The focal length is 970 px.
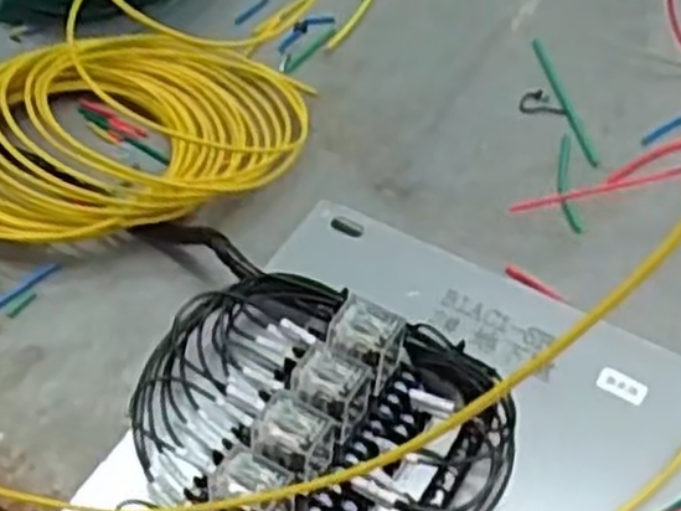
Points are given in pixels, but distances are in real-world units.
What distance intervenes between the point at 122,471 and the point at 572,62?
16.06 inches

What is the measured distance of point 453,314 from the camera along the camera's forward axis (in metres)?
0.506

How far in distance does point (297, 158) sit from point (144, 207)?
0.102 m

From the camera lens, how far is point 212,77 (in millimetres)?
634

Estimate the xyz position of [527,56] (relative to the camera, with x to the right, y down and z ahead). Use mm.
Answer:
(121, -129, 670)

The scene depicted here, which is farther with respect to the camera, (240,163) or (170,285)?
(240,163)

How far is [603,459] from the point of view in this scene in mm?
459

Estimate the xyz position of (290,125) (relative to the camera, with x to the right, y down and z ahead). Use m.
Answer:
(-0.032, -0.079, 0.611)

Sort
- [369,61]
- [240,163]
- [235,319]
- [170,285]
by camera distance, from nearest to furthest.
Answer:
[235,319], [170,285], [240,163], [369,61]

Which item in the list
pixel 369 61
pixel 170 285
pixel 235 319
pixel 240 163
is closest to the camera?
pixel 235 319

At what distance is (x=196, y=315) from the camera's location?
46.7cm

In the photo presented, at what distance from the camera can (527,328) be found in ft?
1.647

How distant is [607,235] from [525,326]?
0.100m

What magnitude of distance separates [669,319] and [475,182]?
0.135 metres

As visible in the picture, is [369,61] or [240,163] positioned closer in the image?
[240,163]

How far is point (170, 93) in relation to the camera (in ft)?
2.013

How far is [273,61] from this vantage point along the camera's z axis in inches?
26.09

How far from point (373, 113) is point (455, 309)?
0.168 meters

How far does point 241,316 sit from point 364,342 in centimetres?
8.5

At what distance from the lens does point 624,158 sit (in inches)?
24.00

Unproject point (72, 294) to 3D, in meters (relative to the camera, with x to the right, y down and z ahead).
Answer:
(-0.148, 0.022, 0.522)

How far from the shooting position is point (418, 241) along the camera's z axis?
0.551 metres
